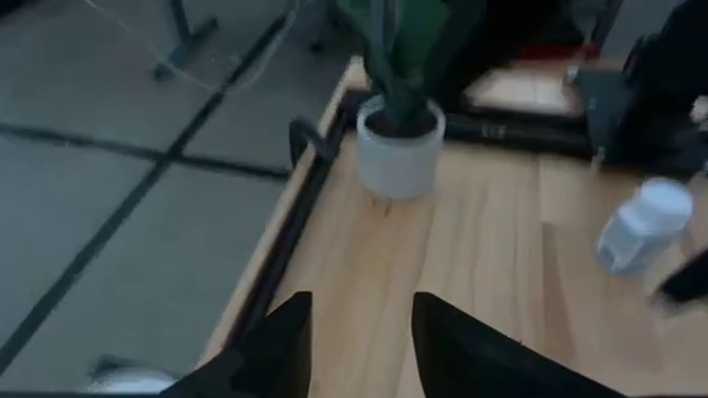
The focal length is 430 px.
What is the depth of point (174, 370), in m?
1.263
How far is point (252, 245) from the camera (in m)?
1.560
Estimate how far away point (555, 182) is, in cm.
49.9
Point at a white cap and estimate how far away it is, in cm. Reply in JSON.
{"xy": [663, 204], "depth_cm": 35.9}
